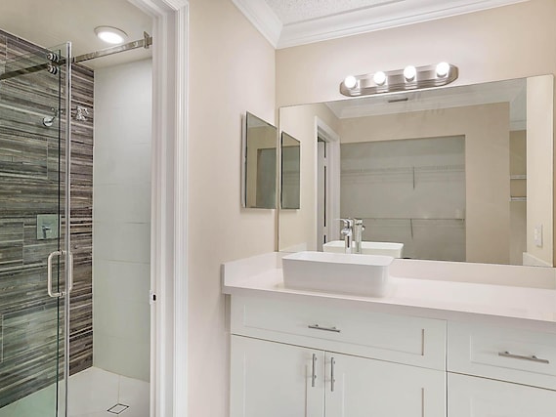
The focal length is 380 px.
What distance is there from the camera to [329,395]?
1.68 metres

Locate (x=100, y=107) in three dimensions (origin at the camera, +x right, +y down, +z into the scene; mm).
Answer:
(-1295, -732, 2688)

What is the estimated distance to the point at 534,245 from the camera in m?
1.93

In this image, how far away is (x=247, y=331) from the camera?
6.05ft

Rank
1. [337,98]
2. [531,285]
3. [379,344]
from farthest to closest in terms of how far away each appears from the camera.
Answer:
[337,98]
[531,285]
[379,344]

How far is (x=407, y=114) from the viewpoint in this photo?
218 centimetres

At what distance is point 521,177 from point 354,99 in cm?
98

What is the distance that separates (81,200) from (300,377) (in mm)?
1932

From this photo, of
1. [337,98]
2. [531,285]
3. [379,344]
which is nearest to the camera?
[379,344]

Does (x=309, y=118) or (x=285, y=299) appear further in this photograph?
(x=309, y=118)

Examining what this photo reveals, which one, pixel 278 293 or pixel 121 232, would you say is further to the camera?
pixel 121 232

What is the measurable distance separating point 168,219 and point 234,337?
0.73m

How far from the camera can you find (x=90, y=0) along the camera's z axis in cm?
181

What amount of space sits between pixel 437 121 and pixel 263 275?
4.28ft

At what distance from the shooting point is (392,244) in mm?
2205

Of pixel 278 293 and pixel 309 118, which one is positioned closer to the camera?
pixel 278 293

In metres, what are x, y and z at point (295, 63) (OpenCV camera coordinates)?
(0.11, -0.93, 2.42)

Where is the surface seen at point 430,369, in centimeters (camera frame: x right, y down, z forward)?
(61, 65, 153)

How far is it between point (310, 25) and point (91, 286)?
2316 mm

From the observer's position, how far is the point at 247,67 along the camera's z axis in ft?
6.88

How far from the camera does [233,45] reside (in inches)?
76.2

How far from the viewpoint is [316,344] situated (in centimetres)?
171

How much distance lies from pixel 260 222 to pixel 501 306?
1.26 metres
